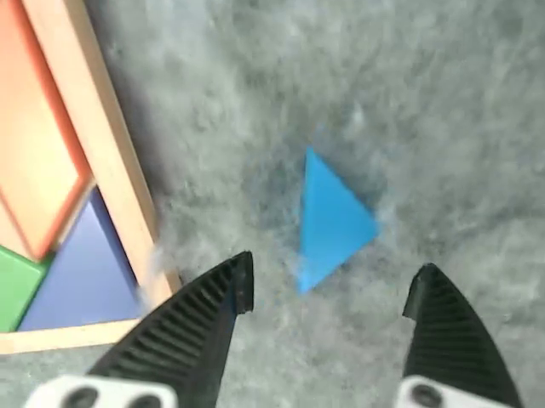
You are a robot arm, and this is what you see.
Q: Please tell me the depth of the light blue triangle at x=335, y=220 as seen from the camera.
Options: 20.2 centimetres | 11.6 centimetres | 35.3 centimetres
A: 11.6 centimetres
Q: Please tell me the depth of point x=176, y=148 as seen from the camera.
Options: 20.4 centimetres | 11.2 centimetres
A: 11.2 centimetres
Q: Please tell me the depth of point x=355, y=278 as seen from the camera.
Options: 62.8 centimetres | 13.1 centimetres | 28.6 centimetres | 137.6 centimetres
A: 13.1 centimetres
